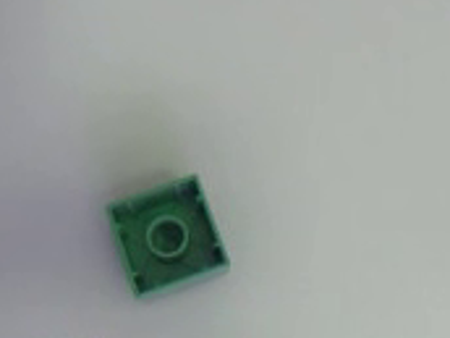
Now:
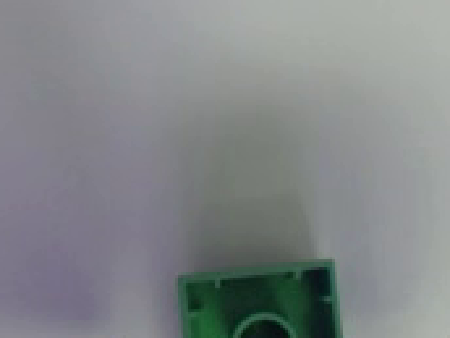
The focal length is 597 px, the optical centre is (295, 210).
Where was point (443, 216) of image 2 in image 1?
[271, 135]
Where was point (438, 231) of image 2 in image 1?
[269, 146]
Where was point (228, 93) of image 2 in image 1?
[115, 89]
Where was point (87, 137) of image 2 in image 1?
[29, 136]
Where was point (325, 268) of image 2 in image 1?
[194, 179]
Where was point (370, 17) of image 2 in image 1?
[198, 22]
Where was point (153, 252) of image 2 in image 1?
[84, 198]
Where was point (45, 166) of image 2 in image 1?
[5, 160]
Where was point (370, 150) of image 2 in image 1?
[212, 105]
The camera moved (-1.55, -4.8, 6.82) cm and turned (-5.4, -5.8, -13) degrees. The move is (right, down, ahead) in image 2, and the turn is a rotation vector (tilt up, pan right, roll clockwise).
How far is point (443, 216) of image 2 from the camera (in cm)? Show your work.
Same point in image 1: (271, 135)
Lens distortion: small
Corrected for the turn = (271, 135) rotated by (5.4, 5.8, 13) degrees = (355, 80)
Shift in y = 80 - 216 = -136 px
Pixels from centre = 80 - 210 = -130 px
Depth = (focal length * move down - pixels from centre * move ahead) / shift = (597 * (-4.8) - (-130) * 6.82) / (-136) = (-2865.6 - (-886.6)) / (-136) = -1979 / (-136) = 14.6 cm
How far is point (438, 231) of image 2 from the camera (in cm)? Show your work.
Same point in image 1: (269, 146)
Lens distortion: small
Corrected for the turn = (269, 146) rotated by (5.4, 5.8, 13) degrees = (351, 91)
Shift in y = 91 - 231 = -140 px
Pixels from centre = 91 - 210 = -119 px
Depth = (focal length * move down - pixels from centre * move ahead) / shift = (597 * (-4.8) - (-119) * 6.82) / (-140) = (-2865.6 - (-811.58)) / (-140) = -2054.02 / (-140) = 14.7 cm
